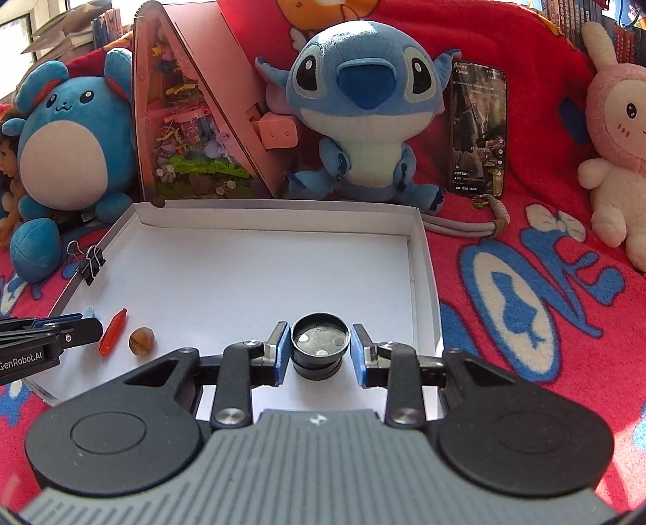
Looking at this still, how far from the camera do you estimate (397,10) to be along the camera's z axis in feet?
0.835

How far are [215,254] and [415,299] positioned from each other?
178mm

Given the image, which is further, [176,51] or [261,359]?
[176,51]

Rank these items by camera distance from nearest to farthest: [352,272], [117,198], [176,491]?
[176,491] → [352,272] → [117,198]

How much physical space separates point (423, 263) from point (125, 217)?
0.976ft

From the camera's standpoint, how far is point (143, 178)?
0.313m

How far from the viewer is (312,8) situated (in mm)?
251

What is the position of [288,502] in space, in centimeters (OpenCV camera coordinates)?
(-0.5, 3.8, 3.5)

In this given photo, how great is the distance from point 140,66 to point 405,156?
0.928 ft

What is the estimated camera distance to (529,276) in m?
0.224

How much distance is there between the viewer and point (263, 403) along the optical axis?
0.171 meters

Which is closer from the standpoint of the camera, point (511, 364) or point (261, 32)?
point (511, 364)

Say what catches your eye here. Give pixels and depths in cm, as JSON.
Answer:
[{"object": "blue stuffed toy", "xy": [363, 109], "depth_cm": 22.5}, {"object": "short black lens", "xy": [320, 343], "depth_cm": 15.2}, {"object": "white box lid", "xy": [420, 259], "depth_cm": 22.2}, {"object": "red blanket", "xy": [525, 364], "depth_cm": 17.0}, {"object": "phone", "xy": [479, 129], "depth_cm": 29.3}, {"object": "brown nut-like bead", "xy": [141, 341], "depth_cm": 18.5}]

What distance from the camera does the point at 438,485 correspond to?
36 millimetres

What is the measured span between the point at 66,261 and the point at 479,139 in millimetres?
519

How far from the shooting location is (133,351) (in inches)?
7.23

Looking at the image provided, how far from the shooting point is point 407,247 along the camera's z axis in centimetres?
25.7

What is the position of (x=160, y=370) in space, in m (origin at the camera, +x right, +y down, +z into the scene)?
(-0.047, 0.033, 0.075)
